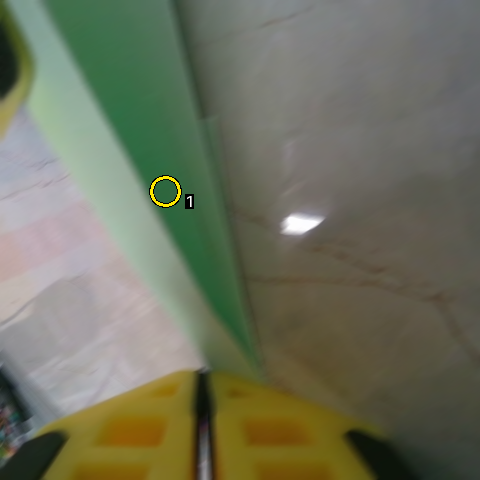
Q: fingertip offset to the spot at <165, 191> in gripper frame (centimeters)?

Left 0.7 cm, up 5.2 cm, back 0.8 cm

